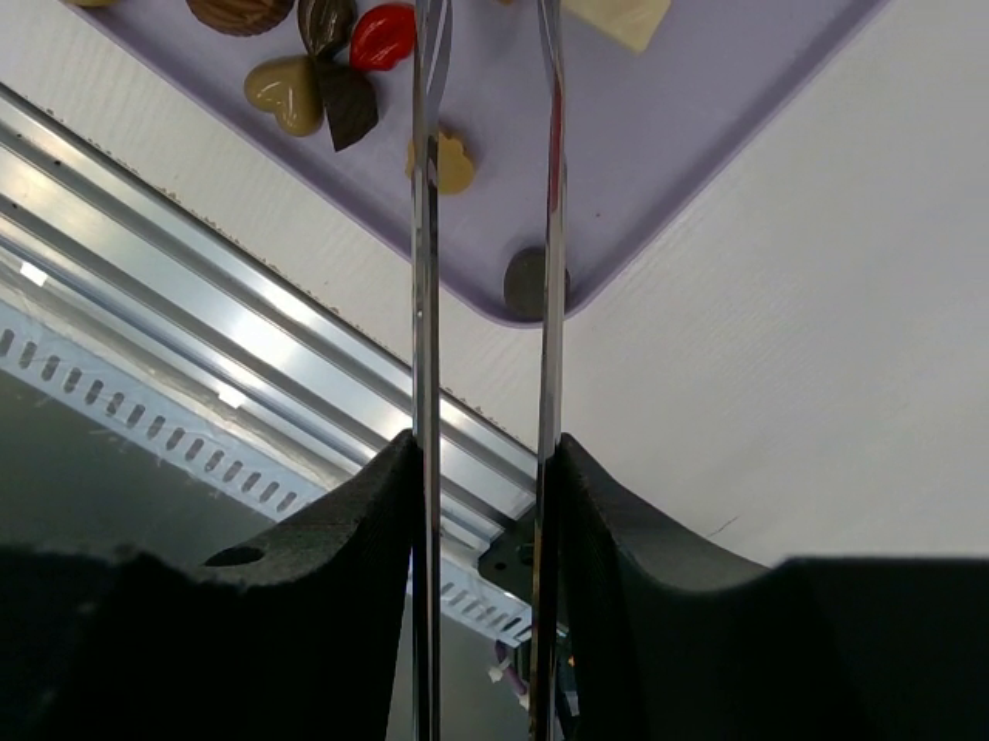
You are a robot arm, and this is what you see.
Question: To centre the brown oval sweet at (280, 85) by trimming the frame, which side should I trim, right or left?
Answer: Right

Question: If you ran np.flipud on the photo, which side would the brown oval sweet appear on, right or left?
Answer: Left

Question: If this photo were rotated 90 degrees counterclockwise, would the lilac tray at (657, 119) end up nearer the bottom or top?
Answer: Top

